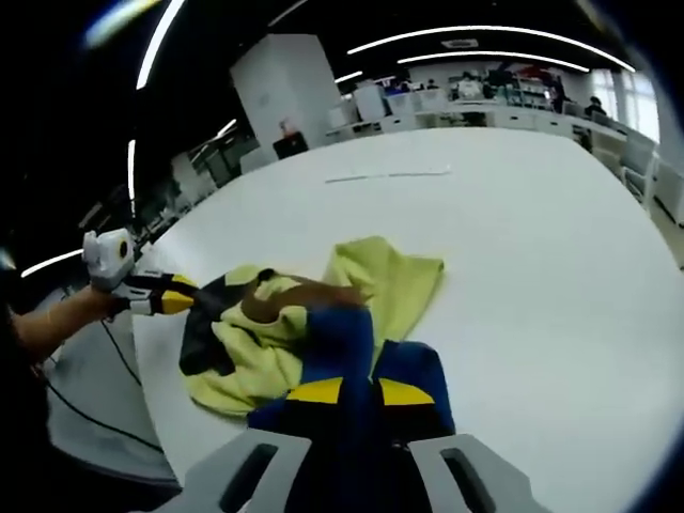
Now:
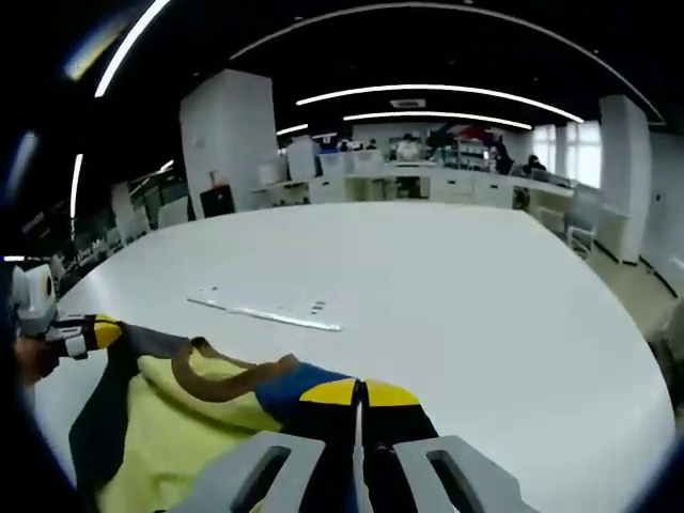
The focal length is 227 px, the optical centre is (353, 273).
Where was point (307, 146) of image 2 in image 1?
[372, 90]
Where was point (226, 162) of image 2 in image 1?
[293, 113]
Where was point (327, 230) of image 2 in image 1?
[418, 142]
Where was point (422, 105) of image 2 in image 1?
[475, 45]
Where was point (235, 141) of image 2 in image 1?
[299, 93]
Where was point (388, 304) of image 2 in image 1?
[469, 166]
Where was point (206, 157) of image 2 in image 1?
[271, 112]
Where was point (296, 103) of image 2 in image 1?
[347, 52]
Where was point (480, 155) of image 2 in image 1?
[542, 95]
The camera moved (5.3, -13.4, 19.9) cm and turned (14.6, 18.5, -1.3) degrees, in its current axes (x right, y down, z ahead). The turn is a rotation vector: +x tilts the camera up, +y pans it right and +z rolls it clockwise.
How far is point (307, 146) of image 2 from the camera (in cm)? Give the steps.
Match in image 1: (372, 90)
Lens distortion: too large to triangulate
Depth: about 199.2 cm
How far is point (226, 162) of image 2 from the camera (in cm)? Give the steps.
Match in image 1: (293, 113)
Lens distortion: too large to triangulate
Depth: about 215.5 cm
